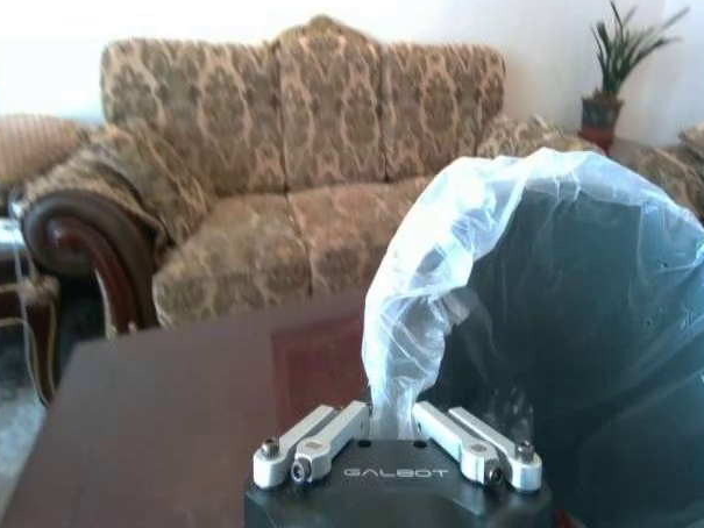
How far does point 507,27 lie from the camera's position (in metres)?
2.359

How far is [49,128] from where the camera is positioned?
1555 millimetres

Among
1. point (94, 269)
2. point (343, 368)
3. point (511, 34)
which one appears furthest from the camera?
point (511, 34)

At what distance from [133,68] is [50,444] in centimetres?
132.1

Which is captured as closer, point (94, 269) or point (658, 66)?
point (94, 269)

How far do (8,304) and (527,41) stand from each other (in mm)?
2817

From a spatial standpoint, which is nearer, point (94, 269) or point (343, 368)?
point (343, 368)

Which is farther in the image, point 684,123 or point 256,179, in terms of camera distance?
point 684,123

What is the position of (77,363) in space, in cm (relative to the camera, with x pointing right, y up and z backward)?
(-59.5, -16.2, -82.8)

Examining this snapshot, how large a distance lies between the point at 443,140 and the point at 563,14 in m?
1.225

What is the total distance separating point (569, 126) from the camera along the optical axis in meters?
2.684

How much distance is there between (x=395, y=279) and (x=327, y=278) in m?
1.212

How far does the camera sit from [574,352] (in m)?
0.297

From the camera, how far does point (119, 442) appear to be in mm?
670

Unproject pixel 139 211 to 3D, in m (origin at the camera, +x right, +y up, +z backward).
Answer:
(-0.717, 0.134, -1.287)

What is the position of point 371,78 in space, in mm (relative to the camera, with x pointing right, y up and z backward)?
(99, 708, -1924)

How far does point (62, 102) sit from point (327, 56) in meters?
1.249

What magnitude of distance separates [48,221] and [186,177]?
47.5cm

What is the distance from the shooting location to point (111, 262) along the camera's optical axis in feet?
4.043

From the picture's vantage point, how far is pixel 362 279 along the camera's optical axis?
1437 mm

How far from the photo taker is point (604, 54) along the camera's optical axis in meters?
2.460

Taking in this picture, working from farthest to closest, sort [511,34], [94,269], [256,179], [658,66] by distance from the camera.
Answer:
[658,66], [511,34], [256,179], [94,269]

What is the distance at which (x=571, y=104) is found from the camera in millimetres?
2675
